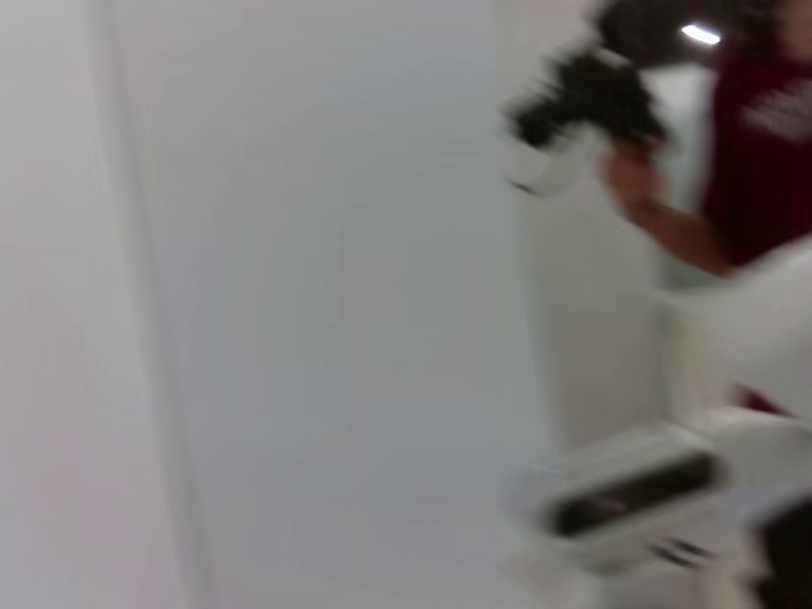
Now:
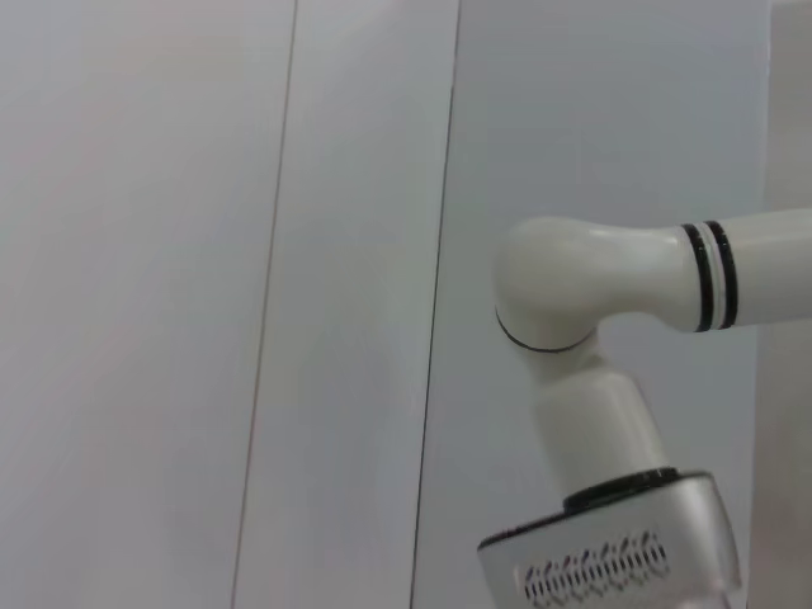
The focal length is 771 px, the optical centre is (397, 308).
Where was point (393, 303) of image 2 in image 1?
[90, 300]
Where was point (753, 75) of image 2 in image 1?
out of view
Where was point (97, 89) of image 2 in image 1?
out of view
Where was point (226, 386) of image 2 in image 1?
out of view
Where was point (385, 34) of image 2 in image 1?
out of view
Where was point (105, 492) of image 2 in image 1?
out of view
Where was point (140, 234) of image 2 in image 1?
out of view
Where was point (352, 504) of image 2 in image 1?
[81, 586]
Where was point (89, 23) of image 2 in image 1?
out of view
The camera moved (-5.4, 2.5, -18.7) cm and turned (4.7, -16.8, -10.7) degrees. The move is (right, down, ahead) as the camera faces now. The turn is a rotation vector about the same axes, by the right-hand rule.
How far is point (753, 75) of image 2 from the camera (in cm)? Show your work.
In image 1: out of view, so can't triangulate
Depth by eye ≈ 90.5 cm
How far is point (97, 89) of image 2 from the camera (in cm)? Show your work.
In image 1: out of view, so can't triangulate
Depth by eye ≈ 50.3 cm
